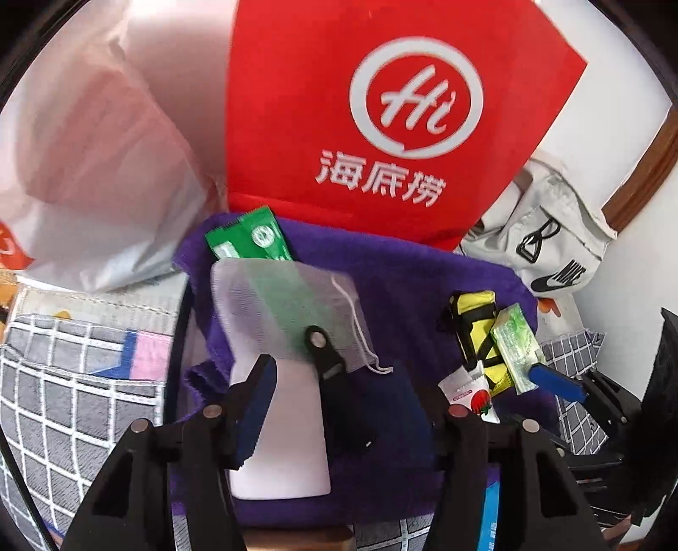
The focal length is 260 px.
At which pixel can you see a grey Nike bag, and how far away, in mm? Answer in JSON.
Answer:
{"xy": [555, 242], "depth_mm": 224}

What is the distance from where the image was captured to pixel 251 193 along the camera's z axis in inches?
7.14

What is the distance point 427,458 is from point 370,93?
173 mm

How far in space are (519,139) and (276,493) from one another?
0.276 meters

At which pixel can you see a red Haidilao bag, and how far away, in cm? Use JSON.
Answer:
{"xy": [382, 106], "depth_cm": 12.2}

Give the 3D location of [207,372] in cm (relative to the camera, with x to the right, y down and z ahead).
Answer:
(-8.0, 4.9, 14.4)

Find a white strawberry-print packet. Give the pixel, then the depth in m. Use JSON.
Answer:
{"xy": [470, 394], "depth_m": 0.174}

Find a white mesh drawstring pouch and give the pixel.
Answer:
(263, 305)

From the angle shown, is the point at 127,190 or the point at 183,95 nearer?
the point at 127,190

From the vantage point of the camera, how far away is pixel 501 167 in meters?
0.157

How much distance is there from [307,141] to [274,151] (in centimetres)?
2.3

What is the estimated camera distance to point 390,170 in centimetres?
16.4

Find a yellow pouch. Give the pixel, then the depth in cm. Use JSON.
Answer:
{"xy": [475, 322], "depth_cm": 22.0}

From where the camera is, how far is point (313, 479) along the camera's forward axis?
0.372 feet

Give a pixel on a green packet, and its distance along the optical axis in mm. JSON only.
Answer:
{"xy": [250, 240], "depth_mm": 184}

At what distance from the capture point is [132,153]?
0.321 ft

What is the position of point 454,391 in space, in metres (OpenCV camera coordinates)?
(0.092, 0.075, 0.177)

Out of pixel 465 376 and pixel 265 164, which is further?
pixel 465 376

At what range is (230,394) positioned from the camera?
0.084 metres

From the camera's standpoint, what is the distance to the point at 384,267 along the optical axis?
229mm

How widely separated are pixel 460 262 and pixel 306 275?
15.8 centimetres

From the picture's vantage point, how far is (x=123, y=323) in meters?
0.153

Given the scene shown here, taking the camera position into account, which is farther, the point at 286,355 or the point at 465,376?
the point at 465,376
